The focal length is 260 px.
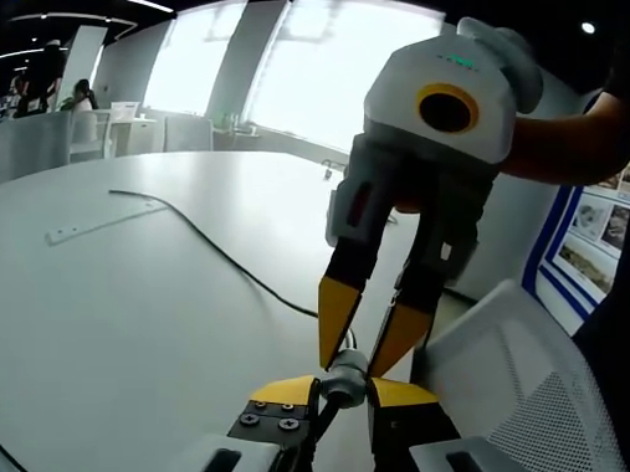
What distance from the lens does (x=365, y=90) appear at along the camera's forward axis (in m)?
2.250

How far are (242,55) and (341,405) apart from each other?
3670mm

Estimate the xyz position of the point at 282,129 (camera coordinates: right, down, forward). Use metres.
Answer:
(-0.371, -1.169, 2.716)

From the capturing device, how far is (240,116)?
287.0 centimetres

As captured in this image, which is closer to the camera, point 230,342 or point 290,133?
point 230,342

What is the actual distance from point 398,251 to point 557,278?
151.7 centimetres

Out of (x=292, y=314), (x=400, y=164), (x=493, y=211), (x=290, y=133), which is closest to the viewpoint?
(x=400, y=164)

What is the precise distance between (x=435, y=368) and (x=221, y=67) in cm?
383.4

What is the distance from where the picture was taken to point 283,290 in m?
0.390

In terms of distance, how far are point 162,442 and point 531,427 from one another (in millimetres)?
328

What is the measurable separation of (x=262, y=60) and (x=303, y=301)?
3.216 meters

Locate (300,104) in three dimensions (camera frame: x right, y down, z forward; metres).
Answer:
(-0.187, -1.410, 2.577)

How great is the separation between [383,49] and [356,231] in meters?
2.755

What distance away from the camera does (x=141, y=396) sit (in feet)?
0.540

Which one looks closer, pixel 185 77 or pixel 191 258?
pixel 191 258

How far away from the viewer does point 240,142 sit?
8.475 ft

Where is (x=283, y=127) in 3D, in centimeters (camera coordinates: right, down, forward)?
(-35.9, -119.8, 271.4)

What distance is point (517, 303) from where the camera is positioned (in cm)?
25.0

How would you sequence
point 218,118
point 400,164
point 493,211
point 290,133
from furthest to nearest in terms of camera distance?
point 218,118 → point 290,133 → point 493,211 → point 400,164

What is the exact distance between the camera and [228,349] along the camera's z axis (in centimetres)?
25.6

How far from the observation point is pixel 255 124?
111.16 inches

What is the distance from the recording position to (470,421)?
0.194 m

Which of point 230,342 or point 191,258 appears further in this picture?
point 191,258
